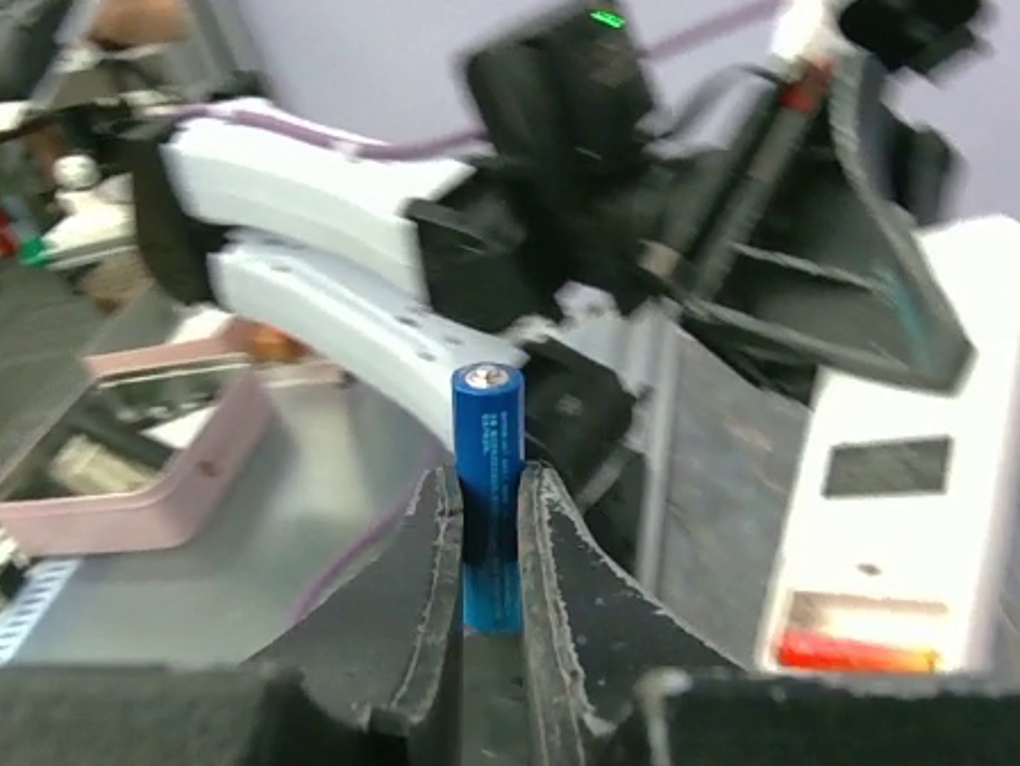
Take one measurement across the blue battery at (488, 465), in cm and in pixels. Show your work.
Physical size: about 3.9 cm
Edge pixels: (488, 362), (488, 633)
Apparent size = 633 - 362 = 271 px
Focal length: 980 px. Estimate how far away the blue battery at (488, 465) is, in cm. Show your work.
Distance from the camera = focal length * physical size / apparent size = 980 * 3.9 / 271 = 14.1 cm
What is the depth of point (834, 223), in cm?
29.3
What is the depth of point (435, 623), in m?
0.087
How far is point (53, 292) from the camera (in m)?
3.505
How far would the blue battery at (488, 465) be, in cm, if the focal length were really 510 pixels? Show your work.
Distance from the camera = focal length * physical size / apparent size = 510 * 3.9 / 271 = 7.3 cm
